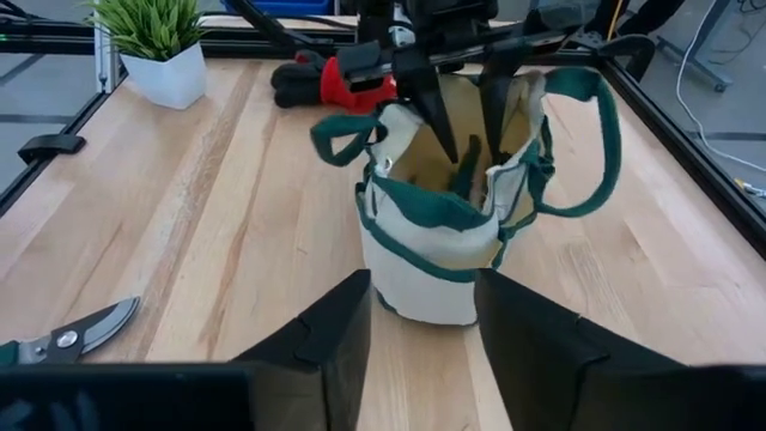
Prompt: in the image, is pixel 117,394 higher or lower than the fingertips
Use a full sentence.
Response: In the image, pixel 117,394 appears lower than the fingertips.

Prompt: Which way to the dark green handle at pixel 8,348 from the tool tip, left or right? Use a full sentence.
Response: With the gripper as reference, the dark green handle at pixel 8,348 sits to the left.

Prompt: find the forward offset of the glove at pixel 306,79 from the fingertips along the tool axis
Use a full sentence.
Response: The along-axis distance from the fingertips to the glove at pixel 306,79 works out to 0.417 m.

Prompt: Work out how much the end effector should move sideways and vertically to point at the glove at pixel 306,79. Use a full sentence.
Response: In its own frame, the gripper should go toward the glove at pixel 306,79 by 0.111 m left and 0.048 m up.

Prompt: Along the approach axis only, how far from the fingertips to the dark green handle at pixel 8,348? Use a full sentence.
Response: Along where the gripper points, the separation between its tips and the dark green handle at pixel 8,348 is 0.115 m.

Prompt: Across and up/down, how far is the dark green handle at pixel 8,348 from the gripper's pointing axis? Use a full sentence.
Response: To center the dark green handle at pixel 8,348 on the tool axis, the gripper moves 0.264 m left and 0.117 m down.

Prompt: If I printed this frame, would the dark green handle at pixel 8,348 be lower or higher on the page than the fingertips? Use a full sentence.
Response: In the frame, the dark green handle at pixel 8,348 appears lower than the fingertips.

